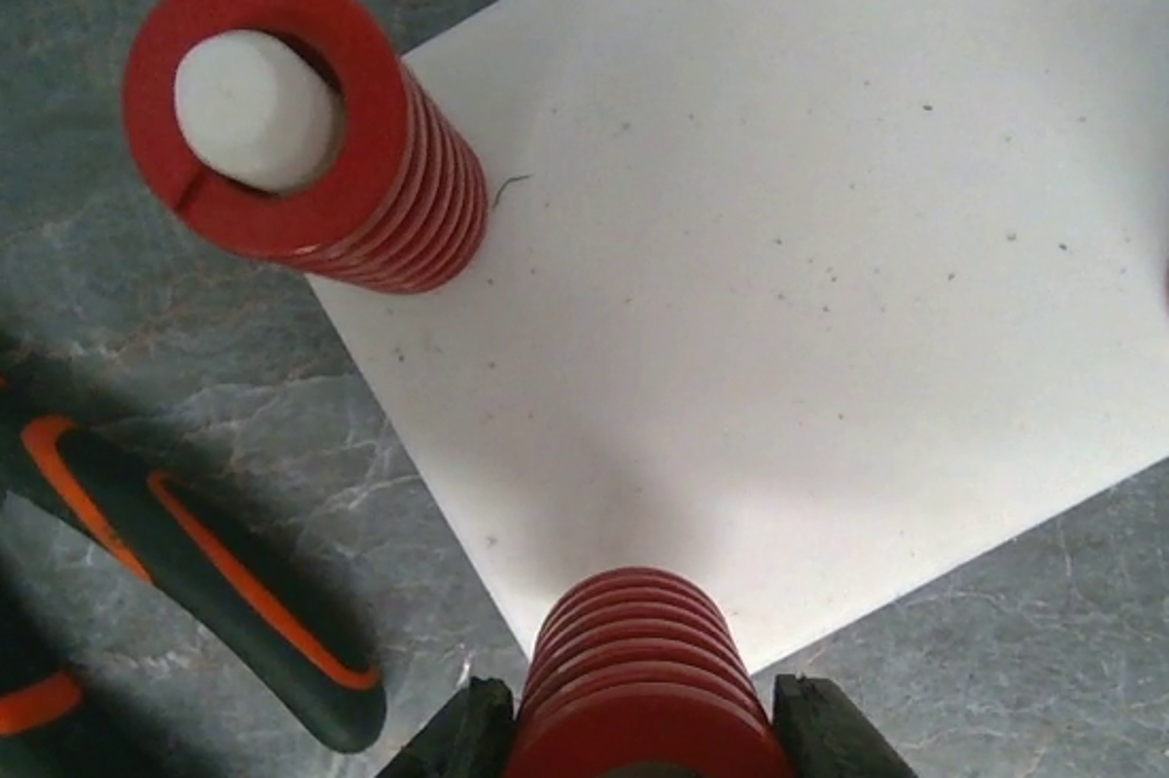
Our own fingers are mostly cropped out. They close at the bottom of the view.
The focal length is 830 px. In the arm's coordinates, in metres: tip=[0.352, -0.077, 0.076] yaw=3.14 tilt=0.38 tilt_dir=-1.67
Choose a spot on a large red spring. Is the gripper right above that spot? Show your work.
Large red spring: pixel (639, 706)
Going straight down, the gripper lands at: (662, 762)
Gap right in the image ≈ -0.003 m
Gap up in the image ≈ 0.012 m
Image right, in the arm's axes = (cos(yaw), sin(yaw)) = (cos(3.14), sin(3.14)) = (-1.000, 0.002)
Image up, in the arm's axes = (-sin(yaw), cos(yaw)) = (-0.002, -1.000)
Move = gap right × image right + gap up × image up = -0.003 × (-1.000, 0.002) + 0.012 × (-0.002, -1.000) = (0.003, -0.012) m
New position = tip + move = (0.352, -0.077) + (0.003, -0.012) = (0.355, -0.089) m
Length of the move = √(0.003² + (-0.012)²) = 0.012 m
Lined up (within 0.02 m)? 0.012 < 0.02, so yes
